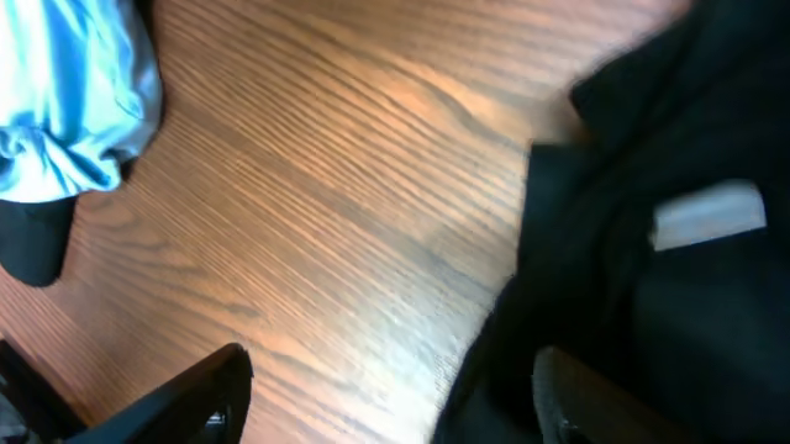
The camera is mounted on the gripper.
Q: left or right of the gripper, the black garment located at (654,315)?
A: I'm going with right.
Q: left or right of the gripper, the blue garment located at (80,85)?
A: I'm going with left.
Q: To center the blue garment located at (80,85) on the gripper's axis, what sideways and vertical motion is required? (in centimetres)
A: Move the gripper 20.6 centimetres left and 4.4 centimetres up.
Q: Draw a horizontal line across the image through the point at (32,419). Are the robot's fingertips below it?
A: Nope.
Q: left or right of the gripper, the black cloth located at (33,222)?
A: I'm going with left.
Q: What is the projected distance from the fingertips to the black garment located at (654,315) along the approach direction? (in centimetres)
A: Approx. 4.2 centimetres.
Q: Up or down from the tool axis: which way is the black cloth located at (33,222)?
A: For pointing at the black cloth located at (33,222), the required vertical shift in the end effector's frame is down.
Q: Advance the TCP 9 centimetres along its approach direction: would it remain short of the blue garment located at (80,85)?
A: Yep
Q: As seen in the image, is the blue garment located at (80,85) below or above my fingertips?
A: The blue garment located at (80,85) appears above the fingertips in the image.
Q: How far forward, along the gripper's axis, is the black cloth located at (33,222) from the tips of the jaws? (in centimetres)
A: 19.8 centimetres in the pointing direction.
